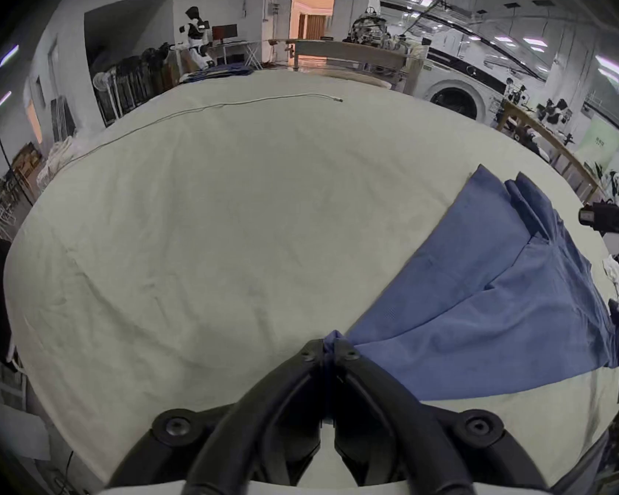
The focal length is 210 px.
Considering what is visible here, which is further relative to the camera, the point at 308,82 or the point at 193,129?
the point at 308,82

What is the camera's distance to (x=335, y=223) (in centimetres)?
19.6

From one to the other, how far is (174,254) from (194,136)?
231 millimetres

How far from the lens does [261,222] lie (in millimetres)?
191

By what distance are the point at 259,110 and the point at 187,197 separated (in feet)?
0.851

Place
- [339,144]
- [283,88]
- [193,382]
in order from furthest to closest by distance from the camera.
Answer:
[283,88], [339,144], [193,382]

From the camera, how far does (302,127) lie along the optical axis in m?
0.307

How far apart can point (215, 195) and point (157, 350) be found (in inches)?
6.31

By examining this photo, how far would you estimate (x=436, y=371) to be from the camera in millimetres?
129

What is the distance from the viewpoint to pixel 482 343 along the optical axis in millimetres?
136

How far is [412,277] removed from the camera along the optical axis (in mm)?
169

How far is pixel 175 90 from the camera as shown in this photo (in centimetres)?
51.3

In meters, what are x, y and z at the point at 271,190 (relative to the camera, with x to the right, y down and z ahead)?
(-0.041, -0.060, 0.215)

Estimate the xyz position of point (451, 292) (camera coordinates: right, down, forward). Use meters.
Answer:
(0.131, 0.042, 0.163)

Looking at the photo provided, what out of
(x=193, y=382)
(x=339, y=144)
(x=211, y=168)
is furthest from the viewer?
(x=339, y=144)

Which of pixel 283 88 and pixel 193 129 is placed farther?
pixel 283 88

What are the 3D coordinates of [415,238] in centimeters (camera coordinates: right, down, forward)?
(10.6, -0.9, 19.4)

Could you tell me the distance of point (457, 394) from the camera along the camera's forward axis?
0.390 ft

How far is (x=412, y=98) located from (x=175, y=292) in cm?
90.7

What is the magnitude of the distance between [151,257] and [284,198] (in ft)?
0.470

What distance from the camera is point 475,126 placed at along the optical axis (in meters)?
0.531

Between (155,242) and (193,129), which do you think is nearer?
(155,242)

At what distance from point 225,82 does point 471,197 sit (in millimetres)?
753
